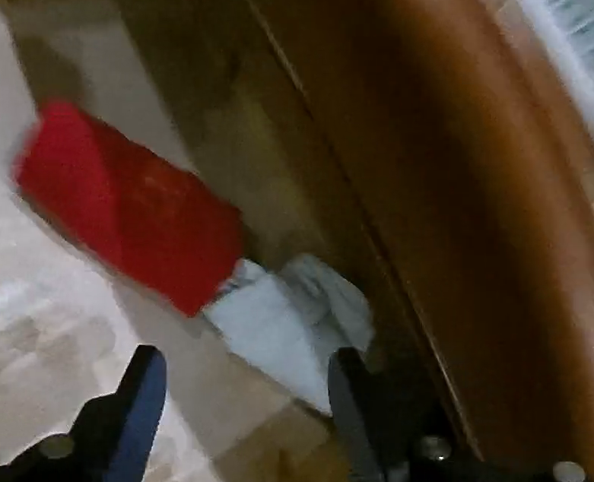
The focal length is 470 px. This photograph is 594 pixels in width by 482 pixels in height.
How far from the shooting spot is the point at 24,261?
211mm

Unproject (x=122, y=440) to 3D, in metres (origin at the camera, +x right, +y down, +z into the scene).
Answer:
(-0.032, 0.038, 0.078)

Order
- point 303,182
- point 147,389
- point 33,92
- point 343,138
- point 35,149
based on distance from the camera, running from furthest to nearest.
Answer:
point 303,182, point 33,92, point 35,149, point 343,138, point 147,389

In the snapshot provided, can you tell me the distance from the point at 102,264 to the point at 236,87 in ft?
0.54

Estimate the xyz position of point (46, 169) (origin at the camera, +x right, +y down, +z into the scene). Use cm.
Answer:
(-11.1, -3.2, 18.6)

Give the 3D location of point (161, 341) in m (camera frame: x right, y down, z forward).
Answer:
(-0.074, 0.056, 0.246)

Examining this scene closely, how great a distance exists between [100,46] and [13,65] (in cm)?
6.2

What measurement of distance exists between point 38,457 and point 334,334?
215 mm

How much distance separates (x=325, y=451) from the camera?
0.29 meters

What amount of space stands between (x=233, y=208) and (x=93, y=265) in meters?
0.08

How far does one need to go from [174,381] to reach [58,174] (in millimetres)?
127

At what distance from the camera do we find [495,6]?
96 mm

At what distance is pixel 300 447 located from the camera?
278mm

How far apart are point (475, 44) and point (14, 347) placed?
0.23 m

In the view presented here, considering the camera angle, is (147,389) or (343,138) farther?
(343,138)

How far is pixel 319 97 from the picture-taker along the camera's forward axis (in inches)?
5.78

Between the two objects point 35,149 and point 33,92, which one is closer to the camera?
point 35,149

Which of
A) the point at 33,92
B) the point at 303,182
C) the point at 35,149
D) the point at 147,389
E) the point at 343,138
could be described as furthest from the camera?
the point at 303,182

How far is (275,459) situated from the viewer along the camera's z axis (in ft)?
0.87

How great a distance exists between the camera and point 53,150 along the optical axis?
187 mm

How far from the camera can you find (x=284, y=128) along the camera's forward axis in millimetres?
311

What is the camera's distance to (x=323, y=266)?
0.954ft

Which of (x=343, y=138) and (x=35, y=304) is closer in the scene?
(x=343, y=138)
